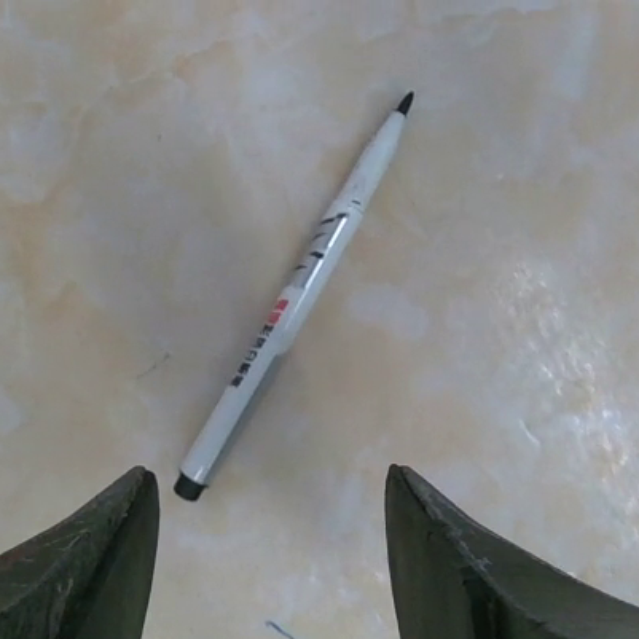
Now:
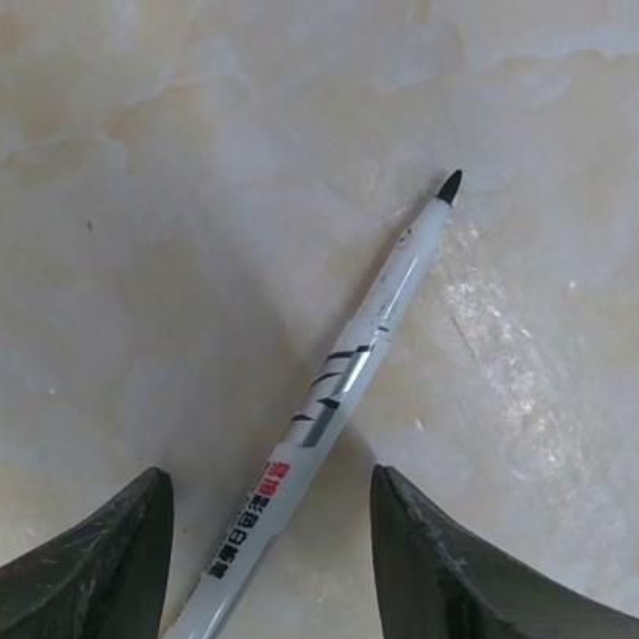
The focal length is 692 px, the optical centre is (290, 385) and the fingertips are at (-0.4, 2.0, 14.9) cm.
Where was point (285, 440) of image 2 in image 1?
[288, 284]
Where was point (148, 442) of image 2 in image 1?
[192, 291]
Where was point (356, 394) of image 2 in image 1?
[337, 250]
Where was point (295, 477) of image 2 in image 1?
[293, 310]
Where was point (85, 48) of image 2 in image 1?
[161, 18]
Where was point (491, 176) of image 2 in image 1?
[439, 98]
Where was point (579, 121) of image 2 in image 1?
[502, 58]
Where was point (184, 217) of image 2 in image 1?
[222, 130]
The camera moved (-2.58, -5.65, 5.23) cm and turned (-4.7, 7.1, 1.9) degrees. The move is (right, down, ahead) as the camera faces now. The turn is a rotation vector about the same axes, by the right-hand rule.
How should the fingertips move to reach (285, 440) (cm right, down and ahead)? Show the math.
Same point in image 1: (288, 284)
Lens distortion: small
Corrected for the turn = (288, 284) rotated by (4.7, -7.1, -1.9) degrees = (197, 226)
Parallax in y = 226 - 440 = -214 px
Pixels from centre = 226 - 385 = -159 px
Depth = (focal length · move down - pixels from centre · move ahead) / parallax = (692 · (-5.65) - (-159) · 5.23) / (-214) = (-3909.8 - (-831.57)) / (-214) = -3078.23 / (-214) = 14.4 cm
Right of the camera = (x - centre x) · depth / focal length = (285 - 290) · 14.4 / 692 = -0.1 cm
Down from the camera = (y - centre y) · depth / focal length = (440 - 385) · 14.4 / 692 = 1.1 cm
Offset = (right, down, depth) - fingertips = (-0.1, 1.1, 14.4) - (-0.4, 2.0, 14.9) = (0.3, -0.9, -0.5) cm
Between the fingers? yes
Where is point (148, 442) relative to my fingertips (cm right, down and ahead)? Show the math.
Same point in image 1: (192, 291)
Lens distortion: small
Corrected for the turn = (192, 291) rotated by (4.7, -7.1, -1.9) degrees = (96, 234)
Parallax in y = 234 - 442 = -208 px
Pixels from centre = 234 - 385 = -151 px
Depth = (focal length · move down - pixels from centre · move ahead) / parallax = (692 · (-5.65) - (-151) · 5.23) / (-208) = (-3909.8 - (-789.73)) / (-208) = -3120.07 / (-208) = 15.0 cm
Right of the camera = (x - centre x) · depth / focal length = (148 - 290) · 15.0 / 692 = -3.1 cm
Down from the camera = (y - centre y) · depth / focal length = (442 - 385) · 15.0 / 692 = 1.2 cm
Offset = (right, down, depth) - fingertips = (-3.1, 1.2, 15.0) - (-0.4, 2.0, 14.9) = (-2.7, -0.8, 0.1) cm
Between the fingers? maybe
